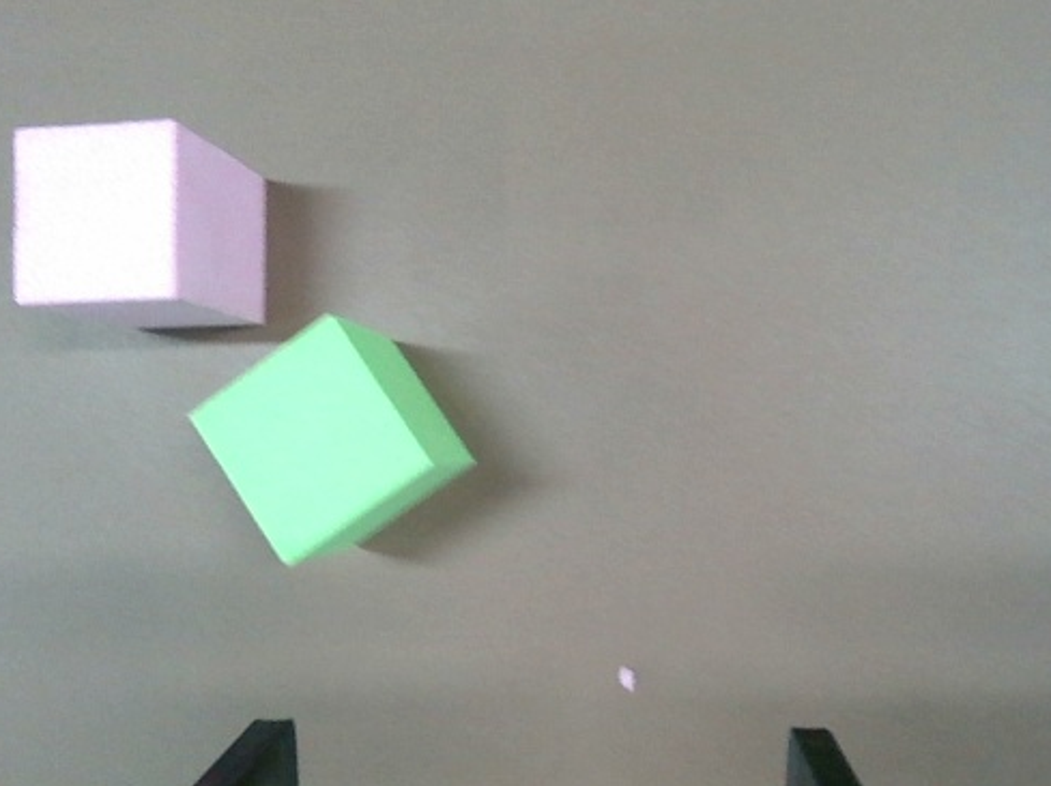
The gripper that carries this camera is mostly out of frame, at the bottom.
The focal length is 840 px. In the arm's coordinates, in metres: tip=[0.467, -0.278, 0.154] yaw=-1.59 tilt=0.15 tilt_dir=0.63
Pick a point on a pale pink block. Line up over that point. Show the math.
Pale pink block: at (127, 220)
Where the gripper would land: (608, 626)
Offset right in the image ≈ -0.152 m
Offset up in the image ≈ 0.146 m
Image right, in the arm's axes = (cos(yaw), sin(yaw)) = (cos(-1.59), sin(-1.59)) = (-0.019, -1.000)
Image up, in the arm's axes = (-sin(yaw), cos(yaw)) = (1.000, -0.019)
Move = offset right × image right + offset up × image up = -0.152 × (-0.019, -1.000) + 0.146 × (1.000, -0.019) = (0.149, 0.149) m
Target = tip + move = (0.467, -0.278) + (0.149, 0.149) = (0.616, -0.129) m
Distance to move = √(0.149² + 0.149²) = 0.211 m
Lined up before the move (within 0.02 m)? 0.211 ≥ 0.02, so no
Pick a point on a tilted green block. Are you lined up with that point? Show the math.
Tilted green block: at (334, 439)
Where the gripper would land: (608, 626)
Offset right in the image ≈ -0.082 m
Offset up in the image ≈ 0.072 m
Image right, in the arm's axes = (cos(yaw), sin(yaw)) = (cos(-1.59), sin(-1.59)) = (-0.019, -1.000)
Image up, in the arm's axes = (-sin(yaw), cos(yaw)) = (1.000, -0.019)
Move = offset right × image right + offset up × image up = -0.082 × (-0.019, -1.000) + 0.072 × (1.000, -0.019) = (0.074, 0.081) m
Target = tip + move = (0.467, -0.278) + (0.074, 0.081) = (0.541, -0.197) m
Distance to move = √(0.074² + 0.081²) = 0.110 m
Lined up (within 0.02 m)? 0.110 ≥ 0.02, so no
